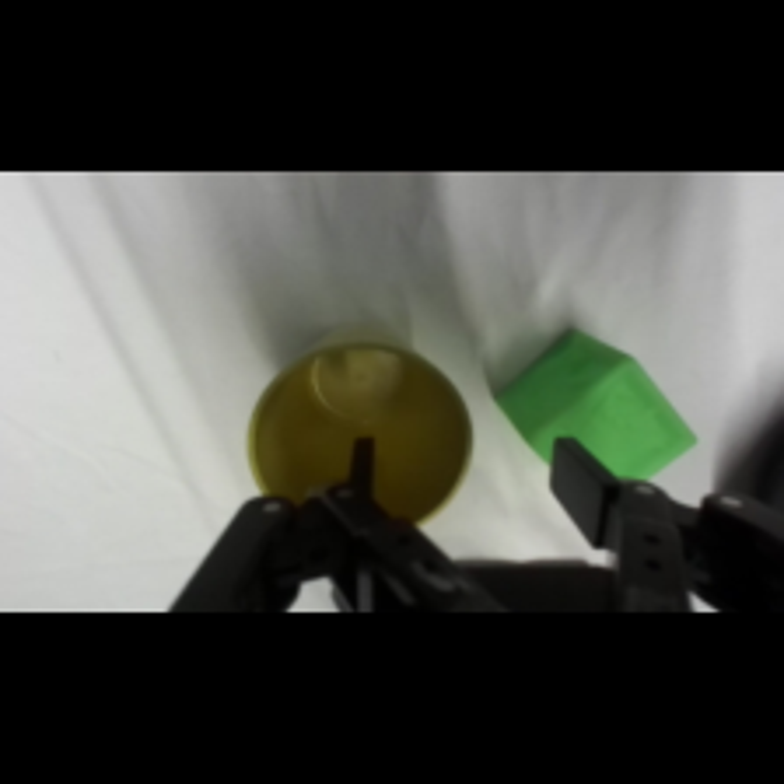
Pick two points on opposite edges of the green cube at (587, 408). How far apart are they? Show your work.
Real size ≈ 7.3 cm
Endpoints: (540, 358), (650, 476)
Size in the image = √((650 − 540)² + (476 − 358)²) = 161 px
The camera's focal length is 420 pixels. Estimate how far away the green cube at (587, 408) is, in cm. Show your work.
Distance = focal length × real size ÷ size in the image = 420 × 7.3 ÷ 161 = 19.0 cm
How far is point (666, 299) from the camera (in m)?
0.215
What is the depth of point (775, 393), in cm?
23.6
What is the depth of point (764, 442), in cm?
24.6
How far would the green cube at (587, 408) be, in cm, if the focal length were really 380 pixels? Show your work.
Distance = focal length × real size ÷ size in the image = 380 × 7.3 ÷ 161 = 17.2 cm
